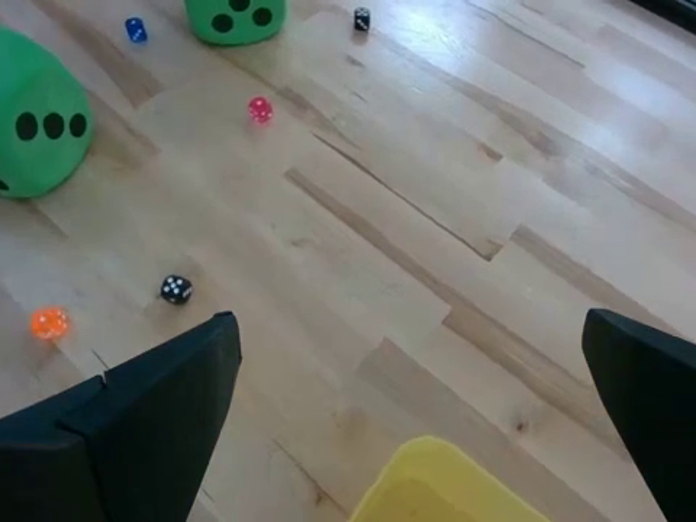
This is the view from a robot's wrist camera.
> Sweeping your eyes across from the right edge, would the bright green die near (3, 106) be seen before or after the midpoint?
after
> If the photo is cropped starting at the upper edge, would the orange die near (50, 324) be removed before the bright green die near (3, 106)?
no
